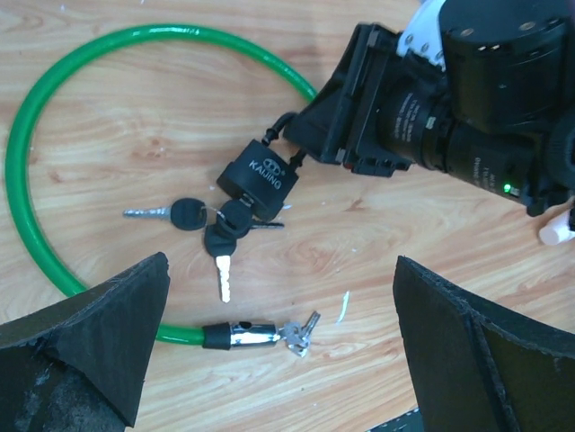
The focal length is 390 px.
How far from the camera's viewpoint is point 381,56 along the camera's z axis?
0.258 meters

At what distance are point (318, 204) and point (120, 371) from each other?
0.916ft

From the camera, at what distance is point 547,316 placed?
47.1 cm

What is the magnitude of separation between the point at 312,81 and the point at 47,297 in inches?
11.79

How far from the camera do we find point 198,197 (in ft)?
1.058

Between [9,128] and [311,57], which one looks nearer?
[9,128]

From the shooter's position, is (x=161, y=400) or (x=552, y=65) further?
(x=161, y=400)

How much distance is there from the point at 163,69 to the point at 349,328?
0.926 feet

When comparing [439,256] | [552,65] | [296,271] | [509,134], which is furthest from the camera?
[439,256]

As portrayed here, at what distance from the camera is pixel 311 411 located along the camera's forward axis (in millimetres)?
328

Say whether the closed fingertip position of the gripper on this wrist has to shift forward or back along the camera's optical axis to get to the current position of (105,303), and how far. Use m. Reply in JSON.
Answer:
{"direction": "back", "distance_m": 0.053}

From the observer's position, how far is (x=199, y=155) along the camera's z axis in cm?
33.0

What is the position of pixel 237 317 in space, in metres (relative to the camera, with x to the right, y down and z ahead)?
(-0.041, 0.083, 0.318)

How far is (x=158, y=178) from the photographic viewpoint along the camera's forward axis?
1.025ft

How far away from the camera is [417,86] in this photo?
0.252 m

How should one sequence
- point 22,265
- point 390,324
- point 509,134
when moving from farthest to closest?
point 390,324
point 22,265
point 509,134

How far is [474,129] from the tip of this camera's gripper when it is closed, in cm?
14.5

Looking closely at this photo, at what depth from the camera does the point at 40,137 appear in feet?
0.927

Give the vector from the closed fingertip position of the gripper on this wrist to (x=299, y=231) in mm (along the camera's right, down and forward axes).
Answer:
(14, -4, 206)

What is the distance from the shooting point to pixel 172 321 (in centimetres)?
29.6

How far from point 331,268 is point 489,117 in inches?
8.22

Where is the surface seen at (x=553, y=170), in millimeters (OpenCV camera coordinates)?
(127, -22, 185)

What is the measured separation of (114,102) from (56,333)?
0.903 ft

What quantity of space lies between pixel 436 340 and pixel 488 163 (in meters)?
0.144

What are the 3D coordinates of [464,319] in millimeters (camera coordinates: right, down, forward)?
(42, 24, 91)

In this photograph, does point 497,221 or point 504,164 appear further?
point 497,221

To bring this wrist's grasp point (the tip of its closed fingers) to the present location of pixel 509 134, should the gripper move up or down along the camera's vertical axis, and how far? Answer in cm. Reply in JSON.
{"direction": "up", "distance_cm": 6.1}
